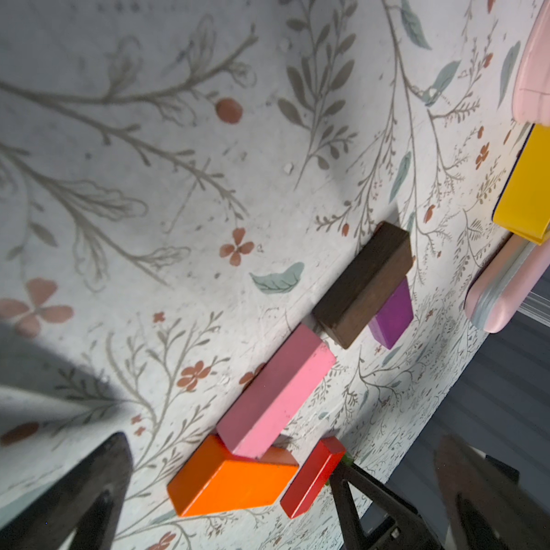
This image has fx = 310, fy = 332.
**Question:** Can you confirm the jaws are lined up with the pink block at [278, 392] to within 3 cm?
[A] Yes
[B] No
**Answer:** A

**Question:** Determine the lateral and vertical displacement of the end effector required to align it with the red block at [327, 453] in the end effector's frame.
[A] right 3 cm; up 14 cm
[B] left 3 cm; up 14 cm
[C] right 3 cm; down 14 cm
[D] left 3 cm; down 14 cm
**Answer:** C

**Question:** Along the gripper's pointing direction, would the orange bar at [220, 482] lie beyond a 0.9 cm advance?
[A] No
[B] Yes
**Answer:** B

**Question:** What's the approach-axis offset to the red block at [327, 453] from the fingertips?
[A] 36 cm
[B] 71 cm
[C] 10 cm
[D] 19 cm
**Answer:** C

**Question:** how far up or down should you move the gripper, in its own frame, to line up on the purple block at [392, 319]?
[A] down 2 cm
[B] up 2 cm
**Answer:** A

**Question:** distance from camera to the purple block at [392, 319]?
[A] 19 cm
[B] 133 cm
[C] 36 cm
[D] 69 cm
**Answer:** A

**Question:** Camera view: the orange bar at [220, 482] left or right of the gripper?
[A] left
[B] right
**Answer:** A

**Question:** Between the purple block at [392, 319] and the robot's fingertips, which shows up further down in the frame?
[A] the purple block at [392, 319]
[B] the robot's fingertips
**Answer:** B

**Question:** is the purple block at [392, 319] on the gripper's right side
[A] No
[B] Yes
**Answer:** B

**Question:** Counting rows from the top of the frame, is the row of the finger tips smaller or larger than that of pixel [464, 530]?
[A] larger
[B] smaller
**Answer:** B

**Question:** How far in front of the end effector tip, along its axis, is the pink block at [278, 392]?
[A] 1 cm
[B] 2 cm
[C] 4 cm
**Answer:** C

